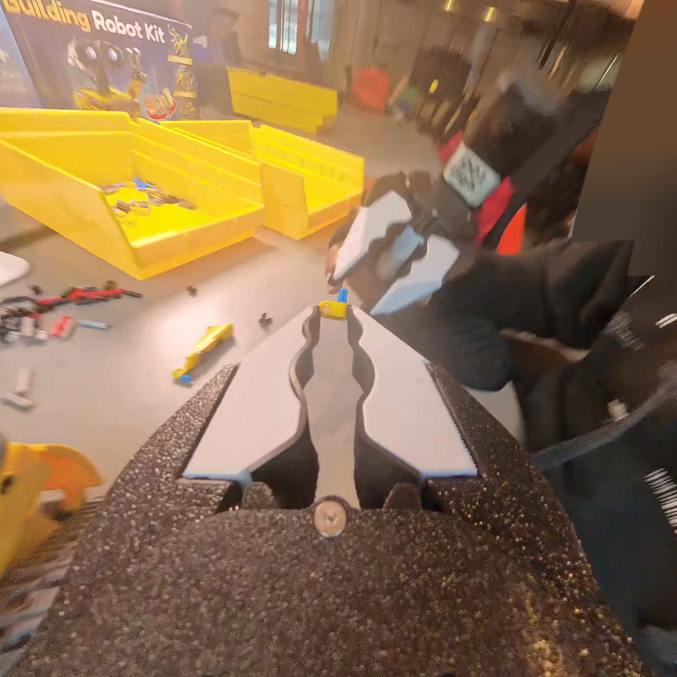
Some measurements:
### What's the depth of the yellow beam at (203,348) in this frame? (Unit: centimetres)
around 25.4 cm

### Looking at this photo, is the yellow bin at (110,234) farther from the camera than the grey table at (110,395)? (Y/N)
Y

### Do you think the surface at (431,508) or the small yellow connector at (332,310) is closer to the camera?
the surface at (431,508)

### distance camera the surface at (580,52)
(Unit: centimetres)
around 374.6 cm

### What's the distance from my viewpoint to the surface at (632,468)? (Unit: centimetres)
around 18.0 cm

### Given the surface at (491,122) and the surface at (352,645), return the one closer to the camera.
the surface at (352,645)

### What is the direct line distance between the small yellow connector at (332,310) and the grey table at (110,395)? (Unit: centimetres)
around 19.8 cm

